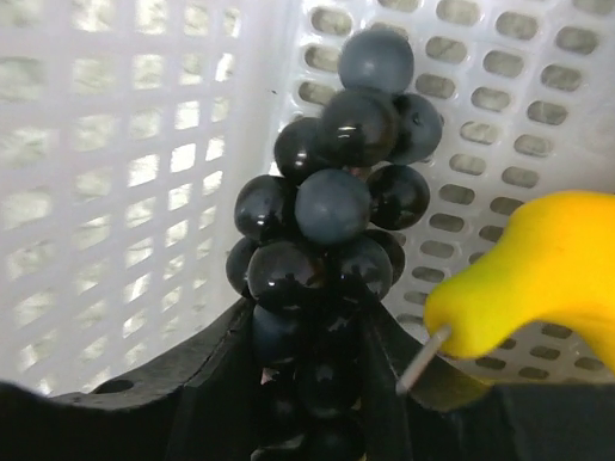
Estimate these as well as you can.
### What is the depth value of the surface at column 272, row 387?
about 12.2 centimetres

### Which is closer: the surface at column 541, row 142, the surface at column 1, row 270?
the surface at column 1, row 270

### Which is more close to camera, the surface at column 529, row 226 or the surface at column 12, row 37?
the surface at column 12, row 37

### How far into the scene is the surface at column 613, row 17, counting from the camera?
about 11.7 centimetres

